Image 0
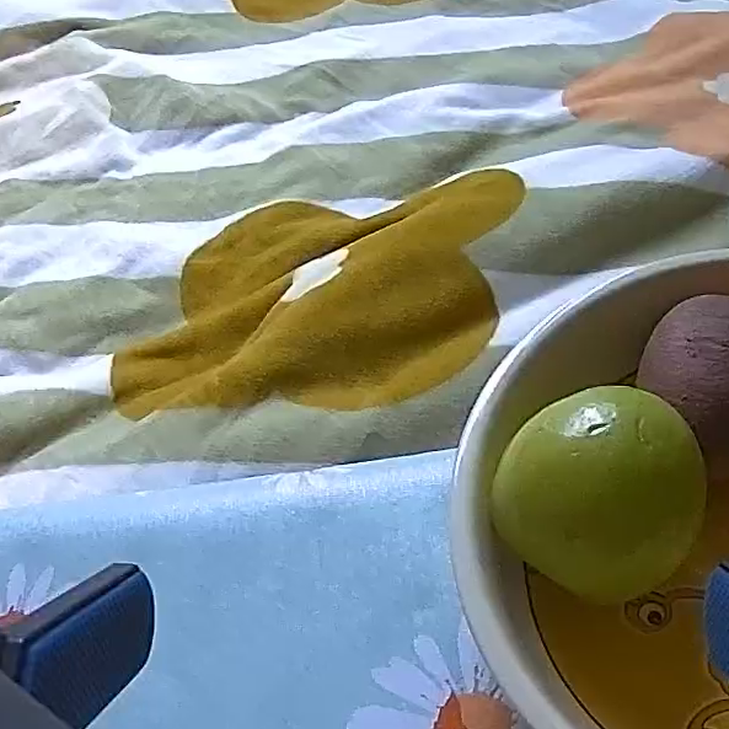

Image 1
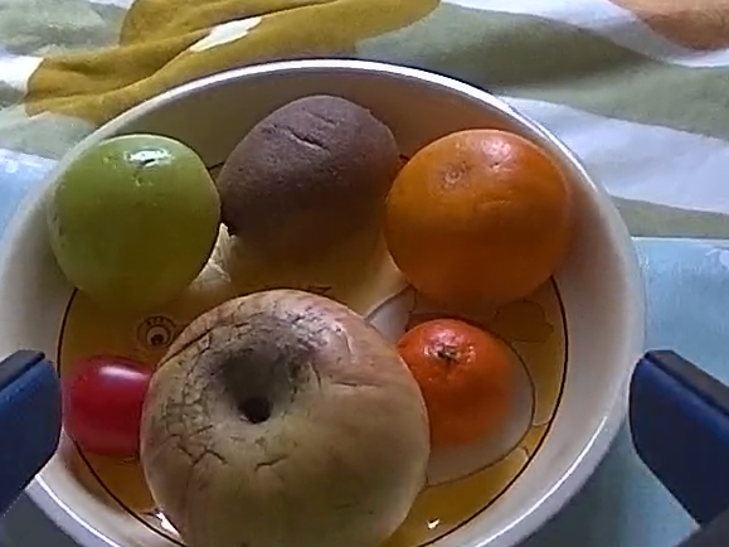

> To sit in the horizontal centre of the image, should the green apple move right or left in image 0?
left
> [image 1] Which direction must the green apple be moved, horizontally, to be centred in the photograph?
right
